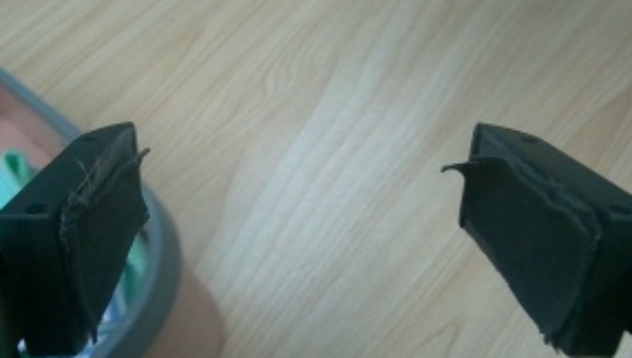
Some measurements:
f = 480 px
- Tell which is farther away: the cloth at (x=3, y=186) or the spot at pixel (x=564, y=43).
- The spot at pixel (x=564, y=43), it's more distant.
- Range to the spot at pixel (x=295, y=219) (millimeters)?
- About 235 mm.
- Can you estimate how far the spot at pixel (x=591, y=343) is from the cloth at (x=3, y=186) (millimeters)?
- They're about 249 mm apart.
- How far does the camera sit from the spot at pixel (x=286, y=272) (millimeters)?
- The depth is 221 mm.
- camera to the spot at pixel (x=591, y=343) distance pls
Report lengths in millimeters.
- Maybe 81 mm.
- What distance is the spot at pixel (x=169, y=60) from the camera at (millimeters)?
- Approximately 309 mm.
